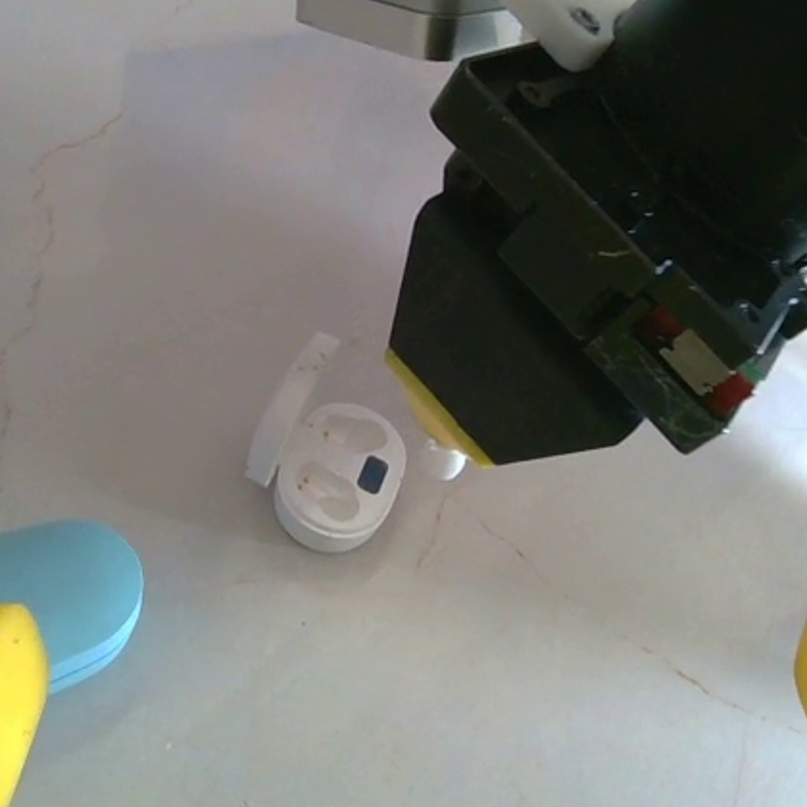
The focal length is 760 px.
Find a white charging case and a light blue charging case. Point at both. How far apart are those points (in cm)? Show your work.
White charging case: pixel (335, 456), depth ≈ 26.4 cm
Light blue charging case: pixel (79, 577), depth ≈ 19.6 cm
Difference across the image ≈ 6.5 cm
Depth difference = 26.4 − 19.6 = 6.8 cm
Distance = √(difference across the image² + depth difference²) = √(6.5² + 6.8²) = 9.4 cm
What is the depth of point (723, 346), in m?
0.11
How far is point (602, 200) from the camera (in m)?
0.11
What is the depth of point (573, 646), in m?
0.27
